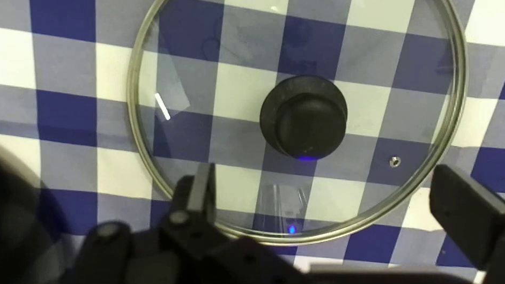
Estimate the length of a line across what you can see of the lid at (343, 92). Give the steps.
Real span ≈ 24.7 cm
Edges: (128, 92), (463, 92)
Span in the image = 463 - 128 = 335 px
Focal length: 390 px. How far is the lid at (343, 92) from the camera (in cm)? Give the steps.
Depth = focal length × real span / span in the image = 390 × 24.7 / 335 = 28.8 cm
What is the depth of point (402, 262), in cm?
35.7
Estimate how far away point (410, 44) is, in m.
0.284
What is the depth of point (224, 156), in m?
0.311
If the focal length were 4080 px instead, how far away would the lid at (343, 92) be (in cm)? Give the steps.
Depth = focal length × real span / span in the image = 4080 × 24.7 / 335 = 300.8 cm
